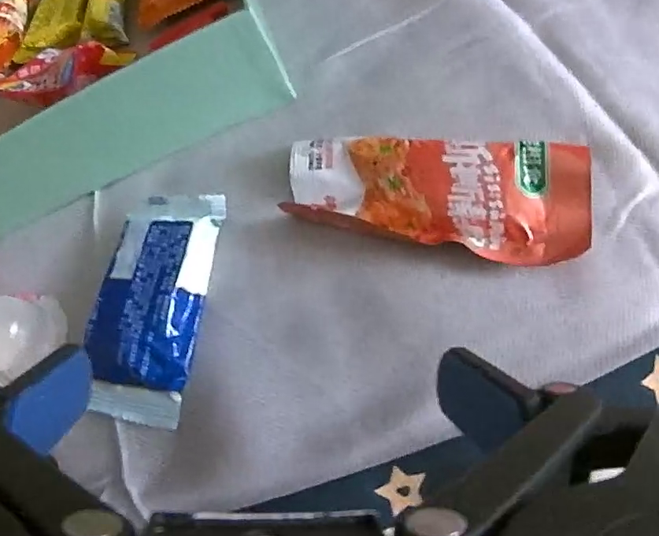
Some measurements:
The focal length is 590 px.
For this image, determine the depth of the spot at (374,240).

approx. 226 mm

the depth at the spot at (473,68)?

approx. 252 mm

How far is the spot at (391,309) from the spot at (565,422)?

approx. 131 mm

